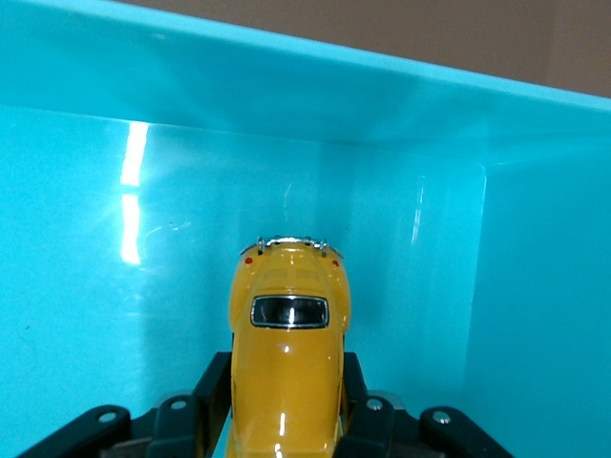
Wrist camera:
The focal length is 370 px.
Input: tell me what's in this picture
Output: a black gripper is around a shiny yellow toy car inside a bright turquoise plastic bin.
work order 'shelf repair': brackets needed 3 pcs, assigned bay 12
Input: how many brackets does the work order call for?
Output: it calls for 3 pcs.
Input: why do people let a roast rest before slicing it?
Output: resting helps the meat hold on to its juices when you cut it.
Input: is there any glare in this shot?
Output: yes, there are bright white reflections on the left side of the shiny surface.
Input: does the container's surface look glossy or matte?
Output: it looks smooth and glossy, with a few faint scuffs.
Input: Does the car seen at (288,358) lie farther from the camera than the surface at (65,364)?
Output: no
